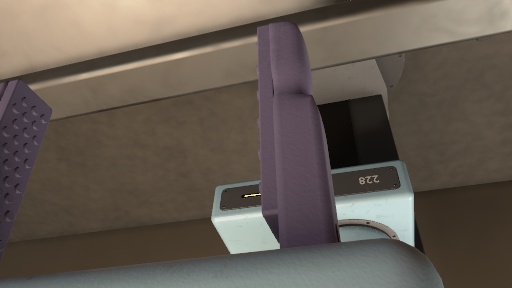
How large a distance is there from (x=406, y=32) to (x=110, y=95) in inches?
13.13

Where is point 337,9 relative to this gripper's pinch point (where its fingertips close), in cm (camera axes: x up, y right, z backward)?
(10.8, 8.0, -29.8)

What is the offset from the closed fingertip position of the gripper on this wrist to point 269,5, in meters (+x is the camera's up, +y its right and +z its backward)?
(0.119, 0.013, -0.319)

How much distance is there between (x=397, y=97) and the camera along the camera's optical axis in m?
1.56

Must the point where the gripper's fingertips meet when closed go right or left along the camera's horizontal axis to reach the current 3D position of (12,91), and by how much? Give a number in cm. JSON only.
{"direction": "left", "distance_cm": 7.3}

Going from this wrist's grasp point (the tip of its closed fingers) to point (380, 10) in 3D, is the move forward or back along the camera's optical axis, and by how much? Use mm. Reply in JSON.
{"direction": "forward", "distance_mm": 282}

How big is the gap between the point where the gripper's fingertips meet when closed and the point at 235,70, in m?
0.34

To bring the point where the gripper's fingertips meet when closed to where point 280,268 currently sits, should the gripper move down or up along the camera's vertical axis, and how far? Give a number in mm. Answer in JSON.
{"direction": "down", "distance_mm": 44}

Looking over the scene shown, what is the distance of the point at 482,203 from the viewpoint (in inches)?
71.41

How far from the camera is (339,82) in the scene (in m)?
1.21

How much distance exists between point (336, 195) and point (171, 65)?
335 millimetres

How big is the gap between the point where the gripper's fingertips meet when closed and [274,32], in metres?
0.01

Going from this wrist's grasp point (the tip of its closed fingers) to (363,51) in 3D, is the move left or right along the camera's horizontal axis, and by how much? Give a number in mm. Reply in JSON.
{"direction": "right", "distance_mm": 110}

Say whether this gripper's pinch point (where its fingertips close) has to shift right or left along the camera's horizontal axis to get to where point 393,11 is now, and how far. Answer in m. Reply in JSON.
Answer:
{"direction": "right", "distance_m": 0.130}

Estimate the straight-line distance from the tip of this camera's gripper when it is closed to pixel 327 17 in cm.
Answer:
31.8

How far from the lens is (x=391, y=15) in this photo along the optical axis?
39.9 centimetres

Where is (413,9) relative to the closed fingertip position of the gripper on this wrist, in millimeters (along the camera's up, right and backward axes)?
(101, 149, -278)

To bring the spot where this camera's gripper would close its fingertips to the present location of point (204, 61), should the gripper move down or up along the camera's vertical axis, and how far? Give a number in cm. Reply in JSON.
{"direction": "up", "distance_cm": 6.2}

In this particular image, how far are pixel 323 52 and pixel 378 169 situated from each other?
11.54 inches

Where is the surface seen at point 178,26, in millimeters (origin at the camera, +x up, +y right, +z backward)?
(130, -86, -457)
